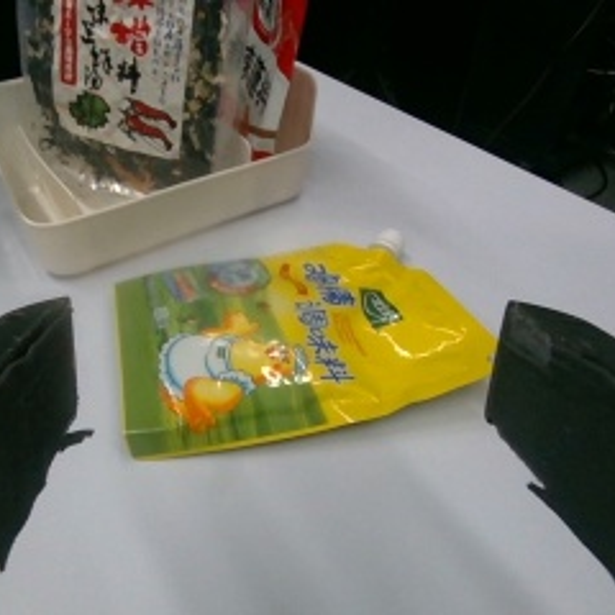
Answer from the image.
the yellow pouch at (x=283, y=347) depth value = 30.3 cm
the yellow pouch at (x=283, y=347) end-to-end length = 19.9 cm
